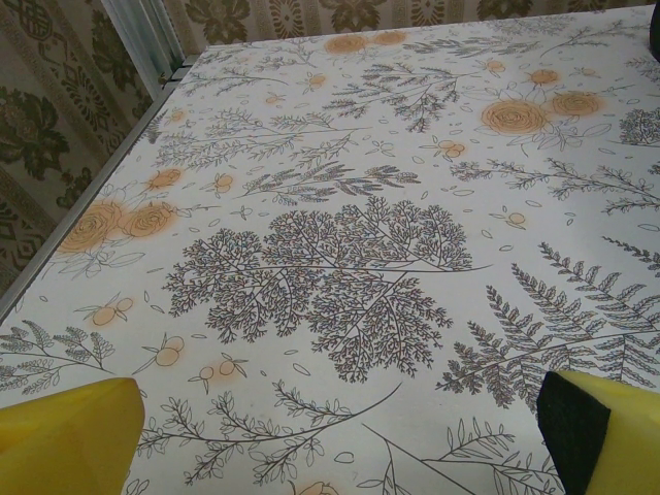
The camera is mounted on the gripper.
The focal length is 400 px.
### Depth estimate for the spot at pixel (269, 392), please. Tell me briefly.
16.4 cm or so.

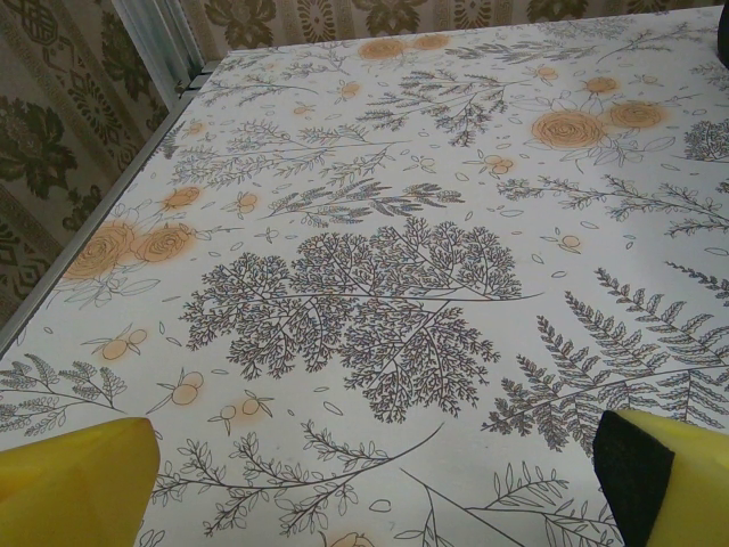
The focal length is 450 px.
### Depth estimate for the spot at pixel (391, 30), please. Tell me briefly.
40.2 cm or so.

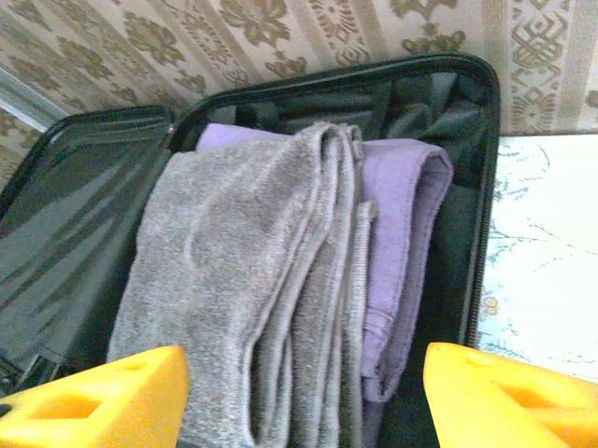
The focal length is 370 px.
### Depth estimate for the spot at pixel (578, 87), please. Tell me briefly.
27.9 cm or so.

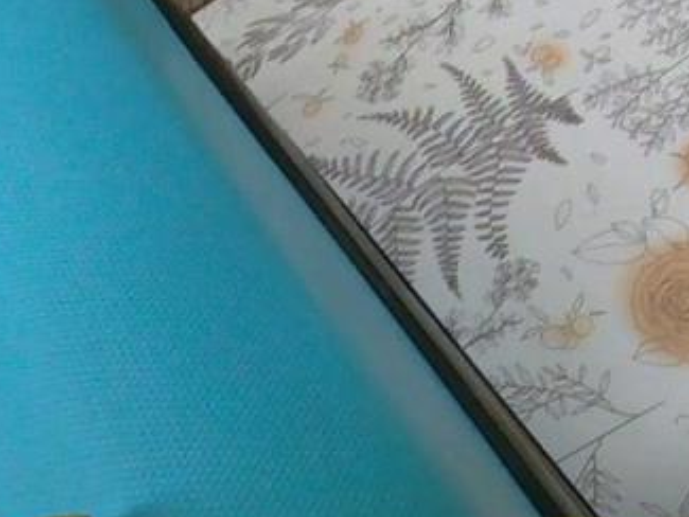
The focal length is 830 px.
### Depth estimate for the spot at pixel (321, 439), please. Tell me briefly.
10.1 cm or so.

